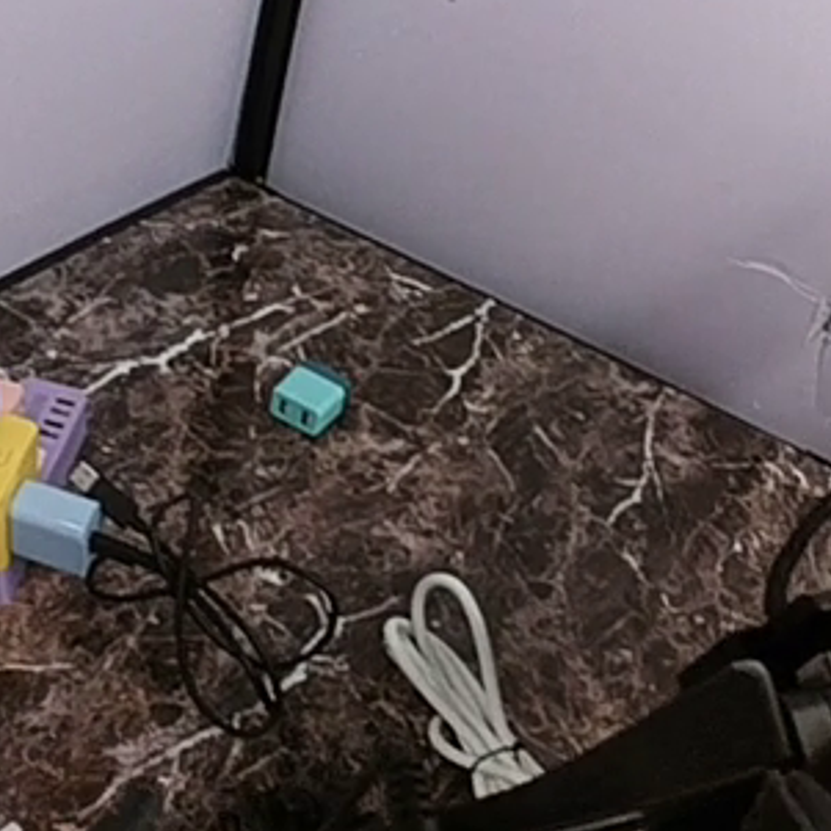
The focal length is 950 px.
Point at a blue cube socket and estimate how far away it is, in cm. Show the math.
Position in the image: (310, 398)
Edges: (278, 382), (340, 413)
Size in the image = √((340 − 278)² + (413 − 382)²) = 69 px
Actual size ≈ 4.8 cm
Depth = focal length × actual size / size in the image = 950 × 4.8 / 69 = 66.1 cm
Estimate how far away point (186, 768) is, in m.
0.42
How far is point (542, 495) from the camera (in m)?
0.66
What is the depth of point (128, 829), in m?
0.08
